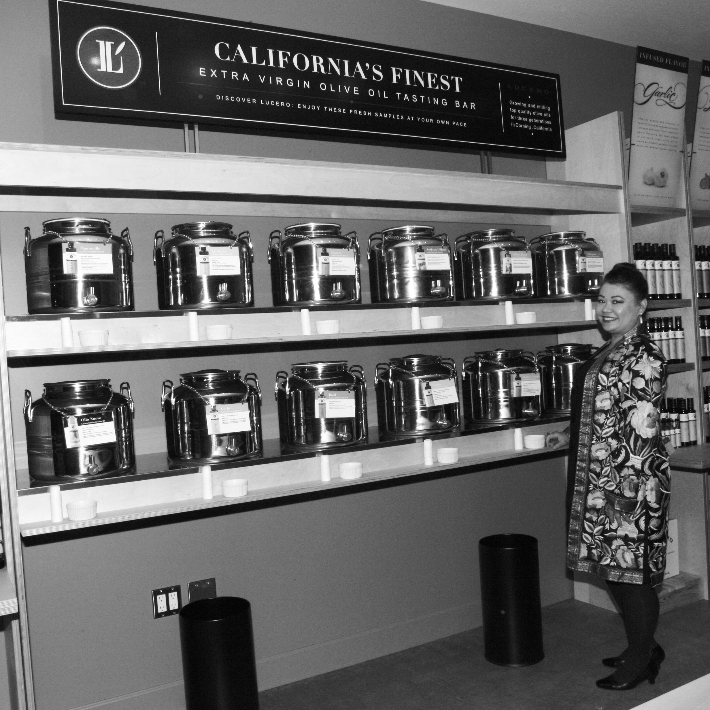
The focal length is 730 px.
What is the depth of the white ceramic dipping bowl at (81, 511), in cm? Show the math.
Edge pixels: (66, 510), (96, 506)
True size ~ 9.8 cm
Size in the image = sqrt((96 - 66)**2 + (510 - 506)**2) = 30 px
Depth = focal length * true size / size in the image = 730 * 9.8 / 30 = 238.5 cm
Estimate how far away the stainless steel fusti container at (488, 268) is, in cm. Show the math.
Edge pixels: (453, 263), (531, 263)
True size ~ 32.8 cm
Size in the image = 531 - 453 = 78 px
Depth = focal length * true size / size in the image = 730 * 32.8 / 78 = 307.0 cm
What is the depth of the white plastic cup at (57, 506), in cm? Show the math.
Edge pixels: (54, 485), (57, 523)
True size ~ 12.2 cm
Size in the image = sqrt((57 - 54)**2 + (523 - 485)**2) = 38 px
Depth = focal length * true size / size in the image = 730 * 12.2 / 38 = 234.4 cm
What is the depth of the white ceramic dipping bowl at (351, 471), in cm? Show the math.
Edge pixels: (338, 470), (362, 470)
True size ~ 9.1 cm
Size in the image = 362 - 338 = 24 px
Depth = focal length * true size / size in the image = 730 * 9.1 / 24 = 276.8 cm
